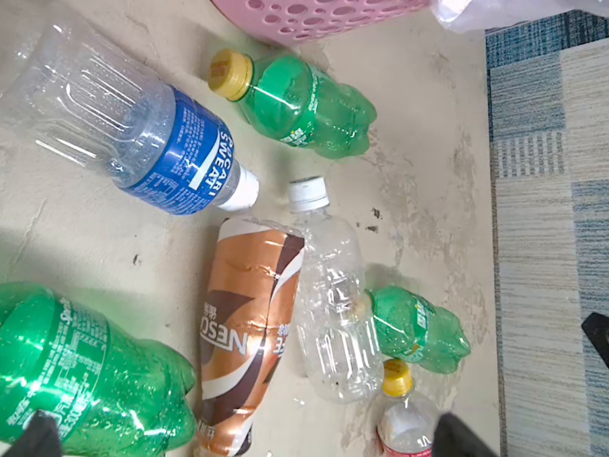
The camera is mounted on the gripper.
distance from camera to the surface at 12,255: 9 inches
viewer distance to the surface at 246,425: 12 inches
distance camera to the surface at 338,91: 14 inches
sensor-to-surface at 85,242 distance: 10 inches
